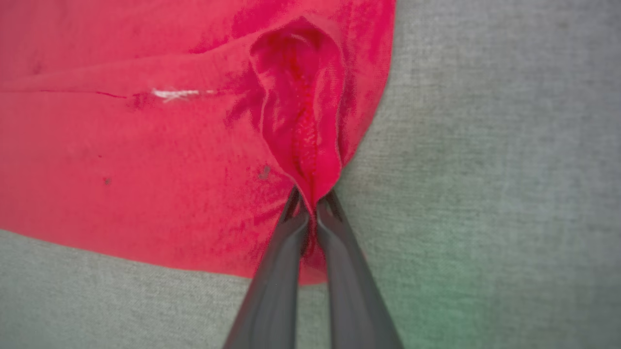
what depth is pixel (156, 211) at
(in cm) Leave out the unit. 10.6
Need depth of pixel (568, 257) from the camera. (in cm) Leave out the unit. 7.9
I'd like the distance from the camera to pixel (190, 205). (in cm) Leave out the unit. 10.3
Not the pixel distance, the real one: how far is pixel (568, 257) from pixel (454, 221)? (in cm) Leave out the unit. 4.2
